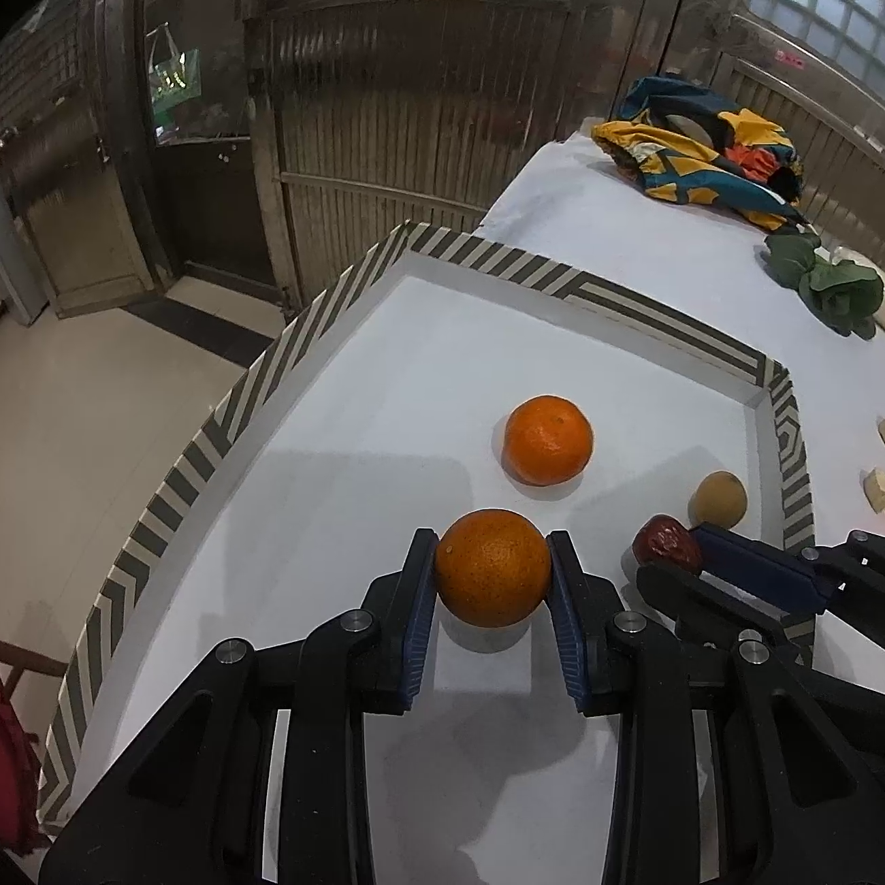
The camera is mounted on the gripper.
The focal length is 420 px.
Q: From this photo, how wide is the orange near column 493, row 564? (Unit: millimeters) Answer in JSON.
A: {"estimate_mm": 30}
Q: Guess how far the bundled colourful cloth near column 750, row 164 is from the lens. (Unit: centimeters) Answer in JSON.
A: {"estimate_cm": 37.1}
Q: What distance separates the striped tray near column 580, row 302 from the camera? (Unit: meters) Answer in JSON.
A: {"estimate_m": 0.207}
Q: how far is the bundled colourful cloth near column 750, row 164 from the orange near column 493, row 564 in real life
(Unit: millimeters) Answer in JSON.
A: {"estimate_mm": 583}
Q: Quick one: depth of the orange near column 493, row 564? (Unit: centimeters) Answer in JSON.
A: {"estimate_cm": 9.8}
